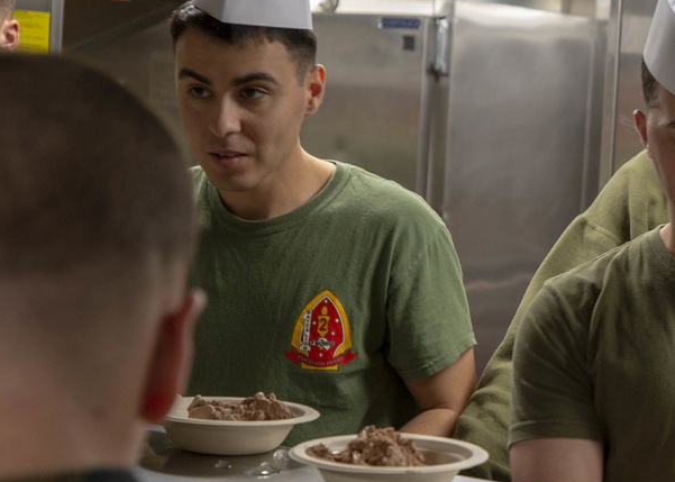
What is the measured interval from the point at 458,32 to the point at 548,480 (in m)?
2.91

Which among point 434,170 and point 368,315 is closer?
point 368,315

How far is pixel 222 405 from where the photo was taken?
1596 millimetres

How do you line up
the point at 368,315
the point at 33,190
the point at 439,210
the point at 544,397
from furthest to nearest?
the point at 439,210 → the point at 368,315 → the point at 544,397 → the point at 33,190

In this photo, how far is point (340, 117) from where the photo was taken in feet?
14.8

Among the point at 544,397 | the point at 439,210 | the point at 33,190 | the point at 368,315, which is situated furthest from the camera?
the point at 439,210

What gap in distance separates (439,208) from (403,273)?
2341 mm

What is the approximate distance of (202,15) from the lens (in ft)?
6.64

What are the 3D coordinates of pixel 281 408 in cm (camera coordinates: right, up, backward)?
(-7, -20, -155)

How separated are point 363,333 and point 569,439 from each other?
0.46 meters

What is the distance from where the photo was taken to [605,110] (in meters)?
3.05

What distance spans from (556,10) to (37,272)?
14.1 feet

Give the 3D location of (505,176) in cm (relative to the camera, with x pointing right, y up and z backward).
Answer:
(61, 23, -453)

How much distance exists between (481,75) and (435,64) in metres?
0.20

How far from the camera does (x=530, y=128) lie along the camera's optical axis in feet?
15.2

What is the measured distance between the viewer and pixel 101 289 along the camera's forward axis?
66 cm

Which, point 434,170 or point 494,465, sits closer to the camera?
point 494,465

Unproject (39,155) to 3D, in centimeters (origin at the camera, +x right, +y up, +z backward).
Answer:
(-15, 4, -65)

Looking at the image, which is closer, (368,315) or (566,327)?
(566,327)

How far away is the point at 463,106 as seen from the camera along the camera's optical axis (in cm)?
437

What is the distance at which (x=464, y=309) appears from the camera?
206cm

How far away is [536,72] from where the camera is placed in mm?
4649

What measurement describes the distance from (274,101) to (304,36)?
144 millimetres
